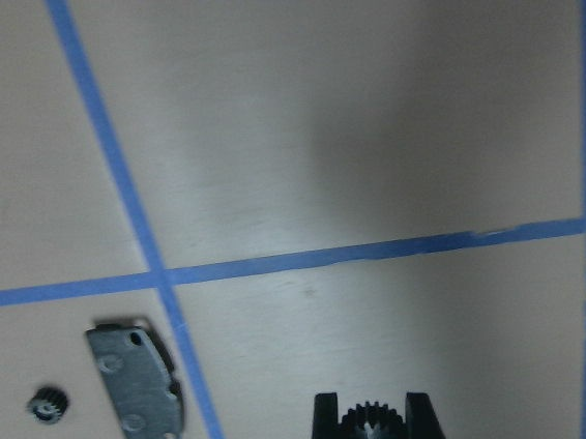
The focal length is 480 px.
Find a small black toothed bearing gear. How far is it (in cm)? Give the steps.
Position in the image: (49, 404)
Edges: (37, 420), (60, 391)
Size in pixels = √((60 - 37)² + (420 - 391)²) = 37 px
Real size ≈ 2.3 cm
Distance from the camera = focal length · real size / size in pixels = 480 · 2.3 / 37 = 29.8 cm
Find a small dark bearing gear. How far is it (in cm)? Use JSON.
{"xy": [374, 432], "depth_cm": 14.2}
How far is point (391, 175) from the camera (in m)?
0.249
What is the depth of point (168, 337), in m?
0.288
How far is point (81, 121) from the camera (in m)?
0.240
